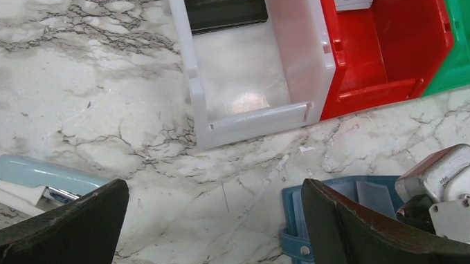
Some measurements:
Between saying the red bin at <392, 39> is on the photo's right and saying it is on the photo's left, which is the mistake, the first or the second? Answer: the second
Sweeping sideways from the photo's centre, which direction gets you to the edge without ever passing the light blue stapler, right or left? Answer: right
